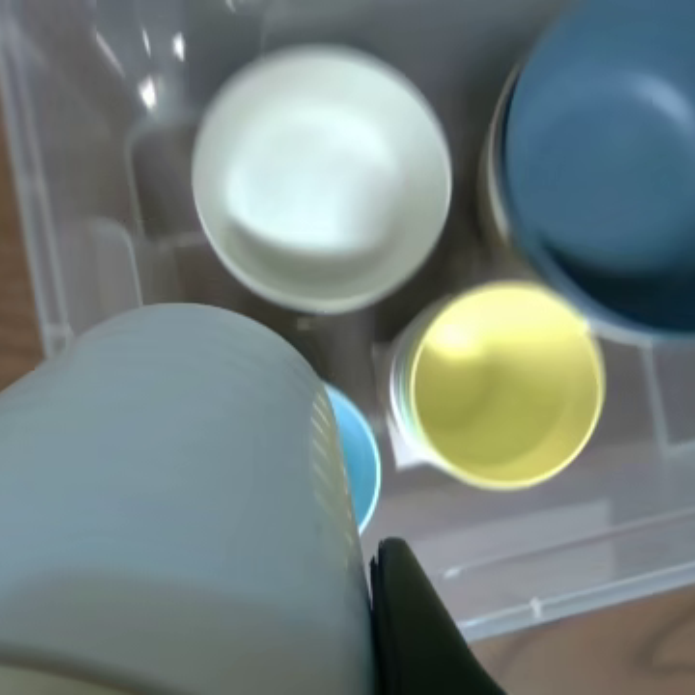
<question>what is distance between the white bowl at column 319, row 147 and the blue cup at column 672, row 147
Report lengths in centimeters. Digits only.</question>
<answer>19.9</answer>
<question>What width must the gripper clear to close on the white bowl at column 319, row 147 (centimeters)? Digits only.</question>
<answer>12.0</answer>
<question>Give me the depth of the white bowl at column 319, row 147. Report lengths in centimeters. Digits only.</question>
<answer>31.4</answer>
<question>Estimate depth: the yellow cup at column 504, row 358. Report lengths in centimeters. Digits only.</question>
<answer>30.9</answer>
